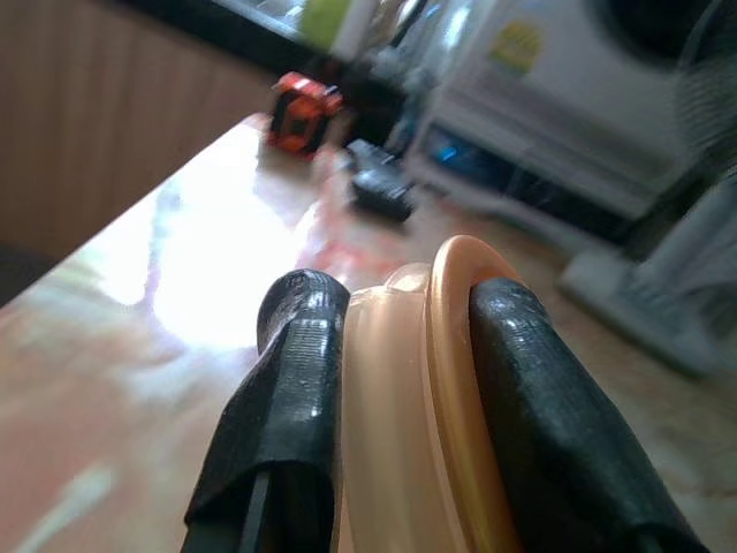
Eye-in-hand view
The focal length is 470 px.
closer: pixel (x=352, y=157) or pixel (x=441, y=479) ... Pixel (x=441, y=479).
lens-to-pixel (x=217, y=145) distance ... 486 millimeters.
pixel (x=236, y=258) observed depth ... 330 millimeters.
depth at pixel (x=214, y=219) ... 360 millimeters.
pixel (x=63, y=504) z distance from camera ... 160 millimeters.
